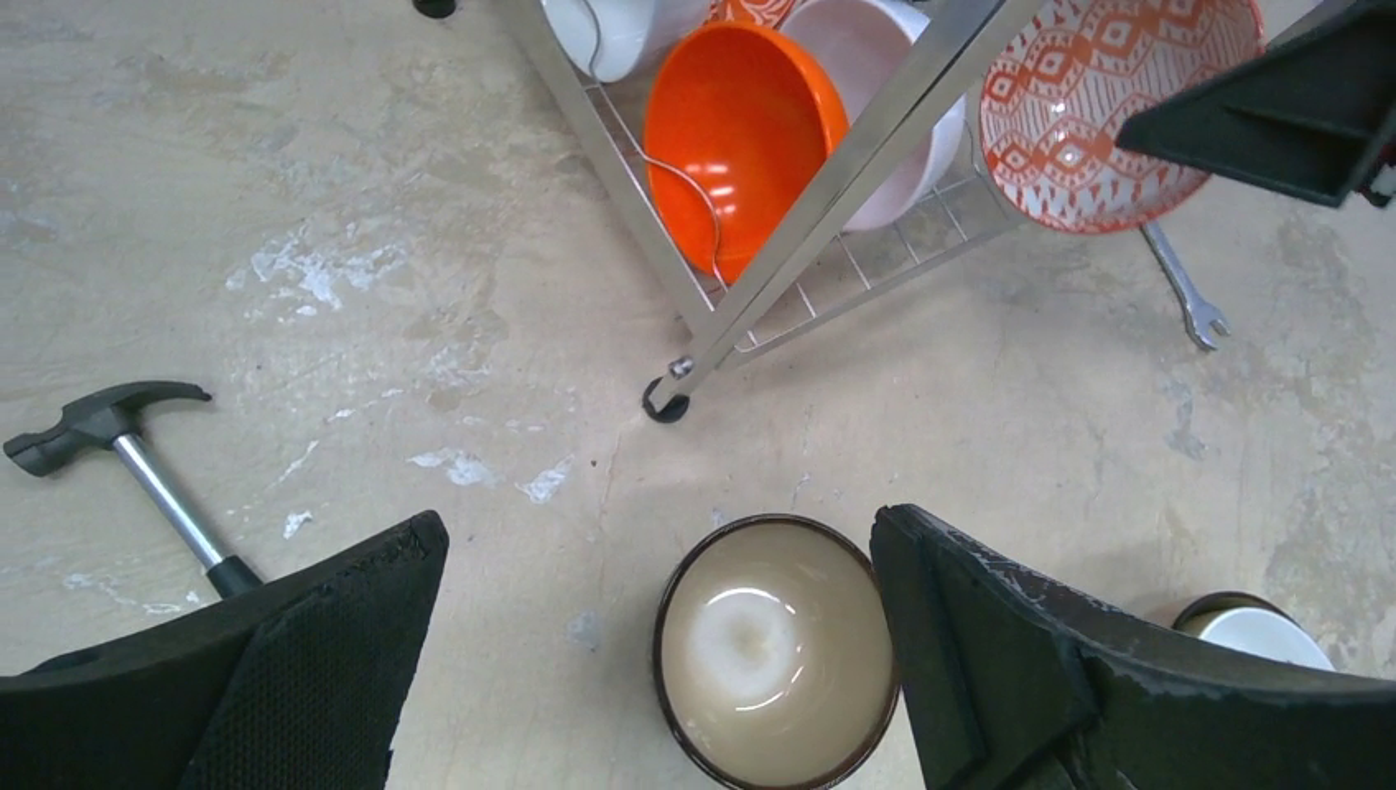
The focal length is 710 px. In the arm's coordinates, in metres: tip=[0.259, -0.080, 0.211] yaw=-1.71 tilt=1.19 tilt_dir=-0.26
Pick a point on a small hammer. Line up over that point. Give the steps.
Small hammer: at (99, 423)
Where the gripper would land: (562, 591)
Error right in the picture ≈ -0.188 m
Error up in the picture ≈ 0.057 m
Picture right, in the arm's axes = (cos(yaw), sin(yaw)) = (cos(-1.71), sin(-1.71)) = (-0.139, -0.990)
Picture up, in the arm's axes = (-sin(yaw), cos(yaw)) = (0.990, -0.139)
Move = error right × picture right + error up × picture up = -0.188 × (-0.139, -0.990) + 0.057 × (0.990, -0.139) = (0.083, 0.178) m
New position = tip + move = (0.259, -0.080) + (0.083, 0.178) = (0.342, 0.098) m
Distance to move = √(0.083² + 0.178²) = 0.196 m
Already lined up (within 0.02 m)? 0.196 ≥ 0.02, so no
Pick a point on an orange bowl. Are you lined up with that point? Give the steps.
Orange bowl: at (743, 119)
Where the gripper would land: (562, 591)
Error right in the picture ≈ 0.055 m
Error up in the picture ≈ 0.204 m
Picture right, in the arm's axes = (cos(yaw), sin(yaw)) = (cos(-1.71), sin(-1.71)) = (-0.139, -0.990)
Picture up, in the arm's axes = (-sin(yaw), cos(yaw)) = (0.990, -0.139)
Move = error right × picture right + error up × picture up = 0.055 × (-0.139, -0.990) + 0.204 × (0.990, -0.139) = (0.194, -0.083) m
New position = tip + move = (0.259, -0.080) + (0.194, -0.083) = (0.453, -0.163) m
Distance to move = √(0.194² + (-0.083)²) = 0.211 m
Lined up (within 0.02 m)? 0.211 ≥ 0.02, so no
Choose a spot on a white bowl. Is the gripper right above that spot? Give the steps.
White bowl: at (860, 48)
Where the gripper would land: (562, 591)
Error right in the picture ≈ 0.100 m
Error up in the picture ≈ 0.229 m
Picture right, in the arm's axes = (cos(yaw), sin(yaw)) = (cos(-1.71), sin(-1.71)) = (-0.139, -0.990)
Picture up, in the arm's axes = (-sin(yaw), cos(yaw)) = (0.990, -0.139)
Move = error right × picture right + error up × picture up = 0.100 × (-0.139, -0.990) + 0.229 × (0.990, -0.139) = (0.213, -0.131) m
New position = tip + move = (0.259, -0.080) + (0.213, -0.131) = (0.472, -0.211) m
Distance to move = √(0.213² + (-0.131)²) = 0.250 m
Lined up (within 0.02 m)? 0.250 ≥ 0.02, so no
